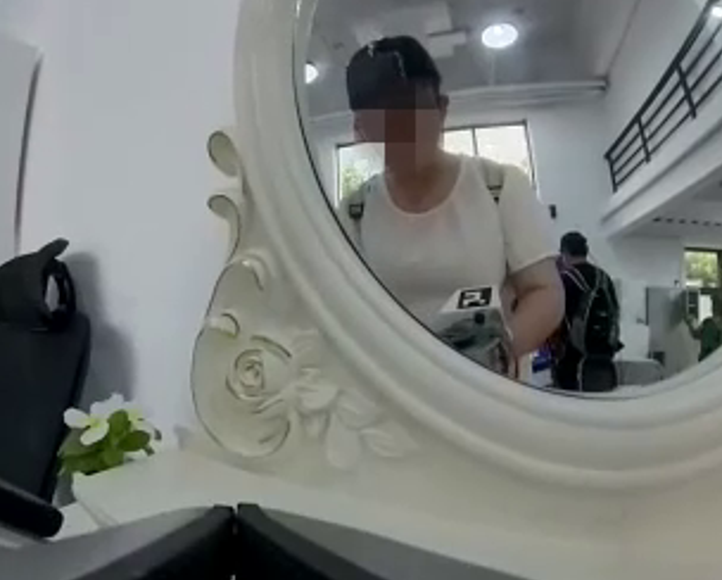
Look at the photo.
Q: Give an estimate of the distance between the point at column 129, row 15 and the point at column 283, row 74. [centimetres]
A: 57.4 centimetres
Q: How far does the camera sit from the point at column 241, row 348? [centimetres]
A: 30.3 centimetres
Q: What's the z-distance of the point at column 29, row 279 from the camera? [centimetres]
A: 44.8 centimetres
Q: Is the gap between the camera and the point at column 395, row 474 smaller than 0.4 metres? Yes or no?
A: yes
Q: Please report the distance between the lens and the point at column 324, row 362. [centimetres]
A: 28.4 centimetres
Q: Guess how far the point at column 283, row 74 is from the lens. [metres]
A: 0.310 metres
